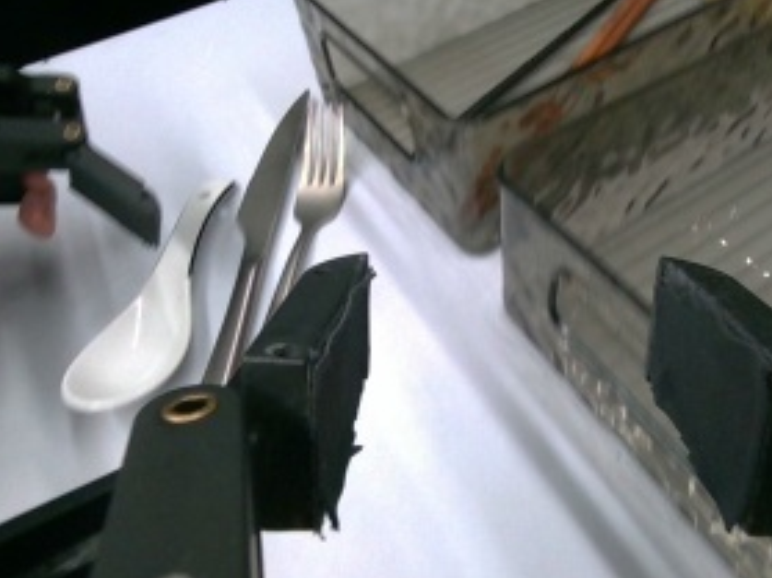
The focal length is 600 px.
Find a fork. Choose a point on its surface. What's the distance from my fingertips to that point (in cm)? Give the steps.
Where the fingertips would meet: at (498, 289), depth ≈ 11.2 cm
Fork: at (322, 156), depth ≈ 31.4 cm
Ahead = object depth − fingertip depth = 31.4 − 11.2 = 20.2 cm
Right of the fingertips ≈ -7.5 cm
Down from the fingertips ≈ -5.8 cm
Total distance = √(ahead² + right² + down²) = √(20.2² + (-7.5)² + (-5.8)²) = 22.3 cm
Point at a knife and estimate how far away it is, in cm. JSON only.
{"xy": [267, 192], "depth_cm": 30.0}
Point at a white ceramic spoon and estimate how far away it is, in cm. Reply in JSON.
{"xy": [131, 358], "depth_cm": 23.6}
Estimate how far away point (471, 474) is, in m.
0.21
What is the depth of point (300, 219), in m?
0.29
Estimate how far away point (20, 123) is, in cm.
21.3
